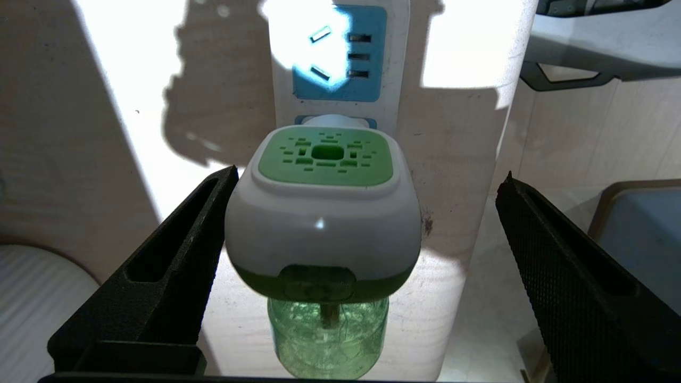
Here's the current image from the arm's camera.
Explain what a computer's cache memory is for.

Cache memory keeps frequently used data close to the processor so it can be reached faster than from main memory.

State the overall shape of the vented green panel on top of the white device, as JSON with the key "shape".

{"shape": "rounded rectangle"}

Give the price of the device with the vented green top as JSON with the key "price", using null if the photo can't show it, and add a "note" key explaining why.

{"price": null, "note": "The photo can't show what the device cost."}

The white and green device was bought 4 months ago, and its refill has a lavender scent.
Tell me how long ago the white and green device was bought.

The white and green device was bought 4 months ago.

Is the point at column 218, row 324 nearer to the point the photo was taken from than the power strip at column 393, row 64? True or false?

False.

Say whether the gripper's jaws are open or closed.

The gripper's jaws are open, with one on each side of the white and green device.

